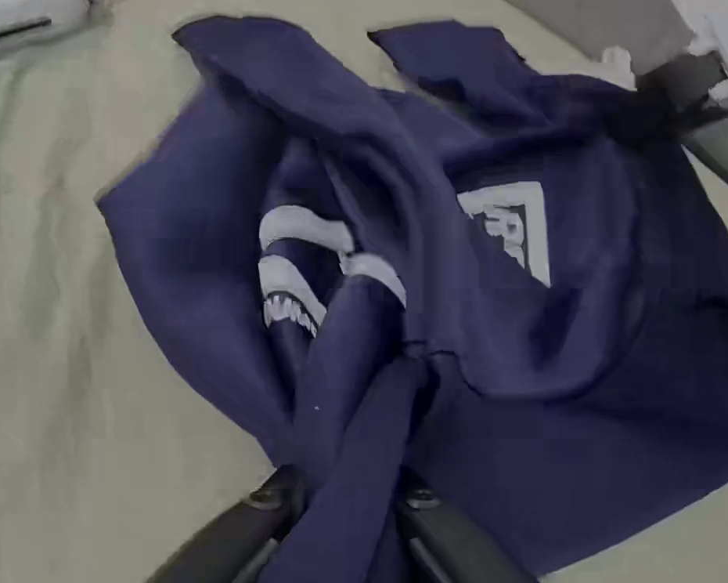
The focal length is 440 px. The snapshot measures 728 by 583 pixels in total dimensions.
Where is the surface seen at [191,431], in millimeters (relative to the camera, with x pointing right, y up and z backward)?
(-76, -62, -181)

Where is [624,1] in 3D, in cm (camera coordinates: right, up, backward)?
(41.9, 45.7, -53.3)

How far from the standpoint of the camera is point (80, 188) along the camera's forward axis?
0.830ft

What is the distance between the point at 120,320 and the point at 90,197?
10.3 cm

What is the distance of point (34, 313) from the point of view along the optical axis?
0.640 feet

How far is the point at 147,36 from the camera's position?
1.340 feet

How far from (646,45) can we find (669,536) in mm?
671

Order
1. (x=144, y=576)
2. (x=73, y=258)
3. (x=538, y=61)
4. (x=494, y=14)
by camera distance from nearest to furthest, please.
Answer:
(x=144, y=576) → (x=73, y=258) → (x=538, y=61) → (x=494, y=14)

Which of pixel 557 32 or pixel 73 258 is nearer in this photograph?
pixel 73 258

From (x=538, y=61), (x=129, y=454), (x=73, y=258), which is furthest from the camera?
(x=538, y=61)

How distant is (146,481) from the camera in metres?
0.163

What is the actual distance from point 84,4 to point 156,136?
285mm

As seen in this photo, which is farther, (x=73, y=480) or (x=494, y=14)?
(x=494, y=14)

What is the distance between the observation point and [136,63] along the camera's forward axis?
36.4cm

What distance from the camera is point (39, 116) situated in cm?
29.4

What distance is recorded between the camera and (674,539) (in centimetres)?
18.4

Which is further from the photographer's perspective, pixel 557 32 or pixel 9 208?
pixel 557 32

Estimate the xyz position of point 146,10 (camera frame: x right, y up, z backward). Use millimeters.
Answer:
(-281, 370, -462)

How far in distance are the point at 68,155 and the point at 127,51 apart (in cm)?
19.2

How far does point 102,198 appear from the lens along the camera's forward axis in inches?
9.22

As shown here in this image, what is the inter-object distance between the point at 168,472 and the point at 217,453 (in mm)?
23

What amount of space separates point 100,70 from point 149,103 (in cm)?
9.9

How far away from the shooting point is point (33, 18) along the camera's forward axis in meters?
0.341
